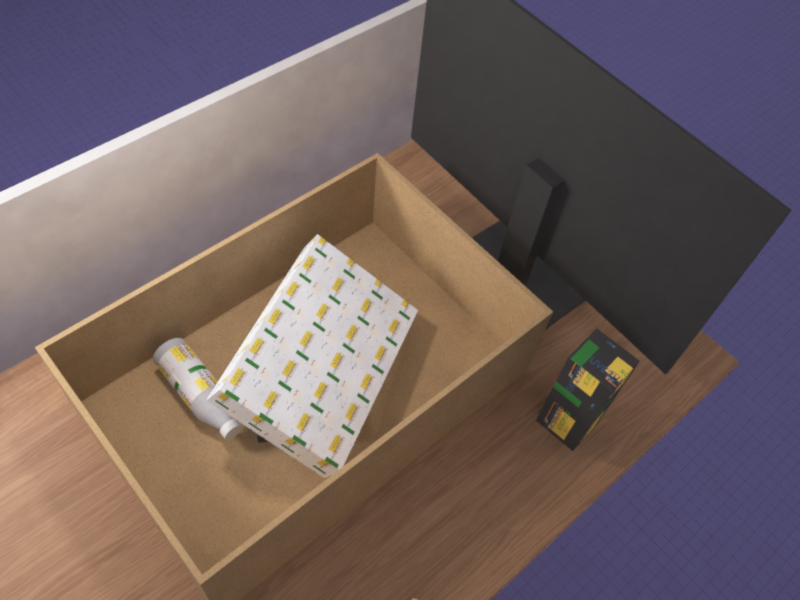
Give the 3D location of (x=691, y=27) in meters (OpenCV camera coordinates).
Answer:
(1.212, -1.133, 3.185)

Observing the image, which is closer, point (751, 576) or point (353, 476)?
point (353, 476)

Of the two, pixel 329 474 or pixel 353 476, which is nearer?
pixel 353 476

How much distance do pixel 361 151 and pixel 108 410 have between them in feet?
2.451

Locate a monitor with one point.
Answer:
[584,177]

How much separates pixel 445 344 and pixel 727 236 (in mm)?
492

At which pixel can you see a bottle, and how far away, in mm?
(193, 384), 1137 mm

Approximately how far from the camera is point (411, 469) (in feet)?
3.770

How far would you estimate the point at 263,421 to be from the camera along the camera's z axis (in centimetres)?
103.5

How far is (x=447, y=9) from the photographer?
113.7 centimetres

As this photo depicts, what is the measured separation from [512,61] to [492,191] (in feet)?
0.830

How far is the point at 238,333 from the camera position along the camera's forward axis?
1.254 metres

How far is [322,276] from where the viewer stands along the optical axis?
1.167 metres

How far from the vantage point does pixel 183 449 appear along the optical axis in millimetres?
1137

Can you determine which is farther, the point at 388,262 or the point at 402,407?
the point at 388,262

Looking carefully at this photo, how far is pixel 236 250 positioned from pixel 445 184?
47.5cm

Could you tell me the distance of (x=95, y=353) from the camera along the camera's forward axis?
43.77 inches

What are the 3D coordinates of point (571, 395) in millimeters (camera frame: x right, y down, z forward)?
(244, 136, 1092)

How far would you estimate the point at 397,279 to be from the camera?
133.8 centimetres
